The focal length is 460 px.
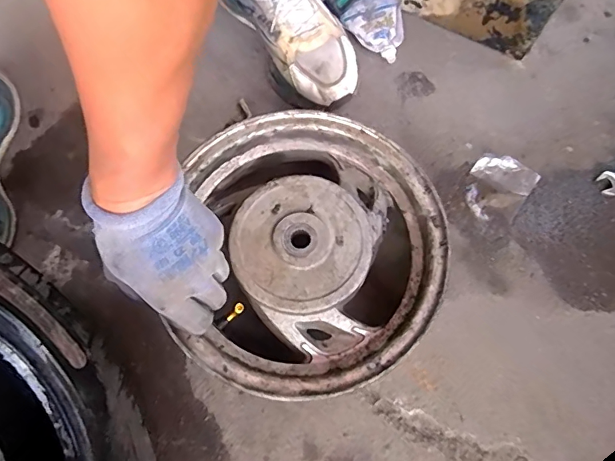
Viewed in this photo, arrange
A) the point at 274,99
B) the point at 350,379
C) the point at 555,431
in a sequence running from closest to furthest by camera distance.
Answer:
the point at 350,379
the point at 555,431
the point at 274,99

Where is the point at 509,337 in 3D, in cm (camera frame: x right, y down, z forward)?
(20.2, 10.6, 45.2)

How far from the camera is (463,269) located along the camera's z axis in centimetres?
47.4

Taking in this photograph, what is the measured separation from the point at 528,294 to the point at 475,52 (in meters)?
0.310

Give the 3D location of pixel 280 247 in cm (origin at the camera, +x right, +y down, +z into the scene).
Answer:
(-2.4, 1.5, 41.2)

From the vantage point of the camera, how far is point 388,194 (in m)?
0.456

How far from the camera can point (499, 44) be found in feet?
1.820

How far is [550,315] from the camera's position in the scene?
45.6 cm

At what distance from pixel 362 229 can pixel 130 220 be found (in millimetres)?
198

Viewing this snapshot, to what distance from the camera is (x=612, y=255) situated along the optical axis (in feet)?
1.549

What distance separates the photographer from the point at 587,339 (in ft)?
1.459

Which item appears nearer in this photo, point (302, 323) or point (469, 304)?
point (302, 323)

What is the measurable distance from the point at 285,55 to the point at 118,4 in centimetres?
32.8

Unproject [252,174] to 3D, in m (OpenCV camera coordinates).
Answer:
(-0.057, -0.058, 0.477)

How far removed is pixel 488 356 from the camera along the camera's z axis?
449 mm

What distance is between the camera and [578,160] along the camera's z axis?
510 mm

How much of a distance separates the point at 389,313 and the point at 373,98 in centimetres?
26.9

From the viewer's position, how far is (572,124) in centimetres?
52.9

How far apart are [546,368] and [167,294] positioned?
1.183ft

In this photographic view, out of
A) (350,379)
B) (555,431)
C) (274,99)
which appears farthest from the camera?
(274,99)

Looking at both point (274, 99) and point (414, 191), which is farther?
point (274, 99)

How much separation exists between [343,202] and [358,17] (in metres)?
0.297

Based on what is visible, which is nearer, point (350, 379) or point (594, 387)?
point (350, 379)
